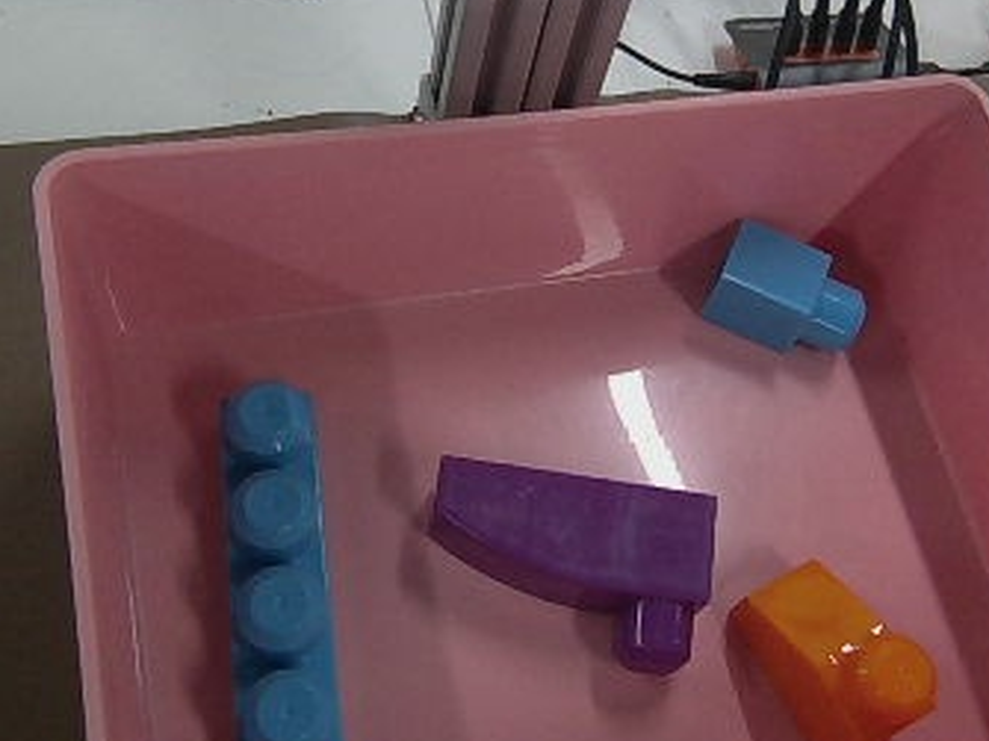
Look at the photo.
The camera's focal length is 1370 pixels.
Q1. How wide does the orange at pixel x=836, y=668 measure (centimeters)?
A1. I'd estimate 6.4 cm.

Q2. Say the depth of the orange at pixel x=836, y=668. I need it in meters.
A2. About 0.446 m.

